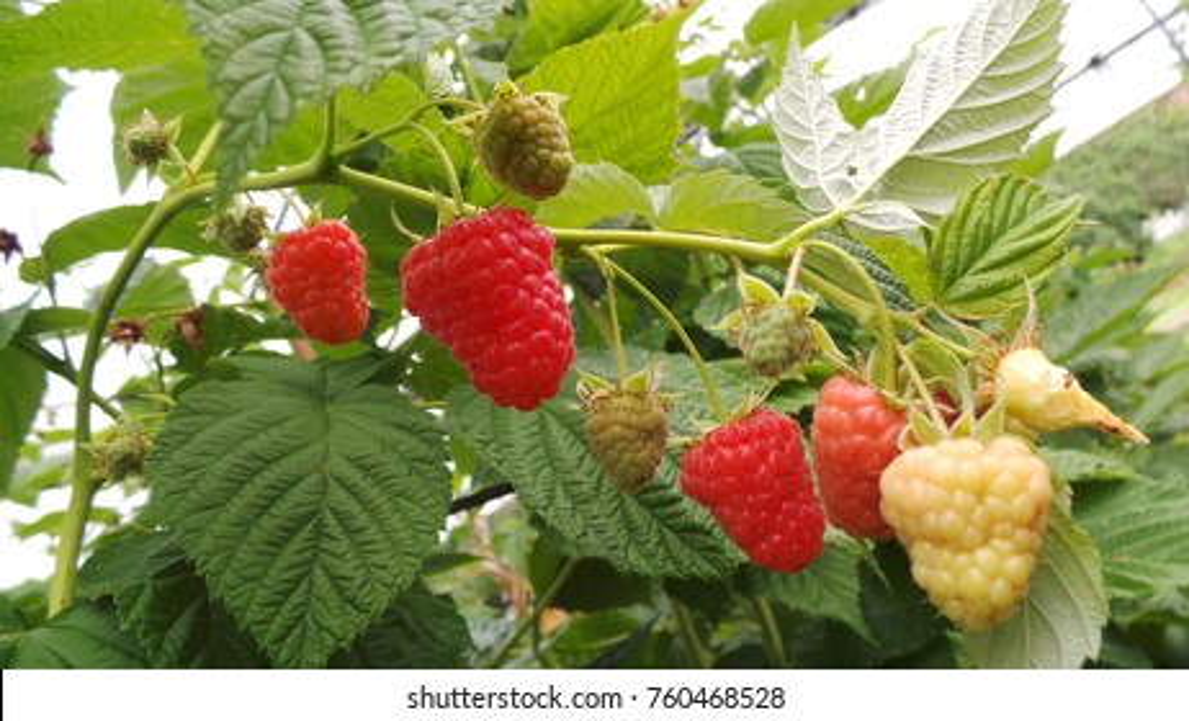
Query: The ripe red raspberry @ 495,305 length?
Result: 25 millimetres
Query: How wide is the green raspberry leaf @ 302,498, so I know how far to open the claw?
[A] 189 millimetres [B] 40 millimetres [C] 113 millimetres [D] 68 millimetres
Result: B
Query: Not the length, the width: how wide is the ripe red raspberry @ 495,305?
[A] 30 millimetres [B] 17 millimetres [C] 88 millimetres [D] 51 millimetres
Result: B
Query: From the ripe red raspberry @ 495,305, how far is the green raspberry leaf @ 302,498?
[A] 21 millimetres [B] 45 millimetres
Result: B
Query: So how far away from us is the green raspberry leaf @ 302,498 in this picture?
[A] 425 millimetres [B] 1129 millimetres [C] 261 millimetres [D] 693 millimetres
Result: C
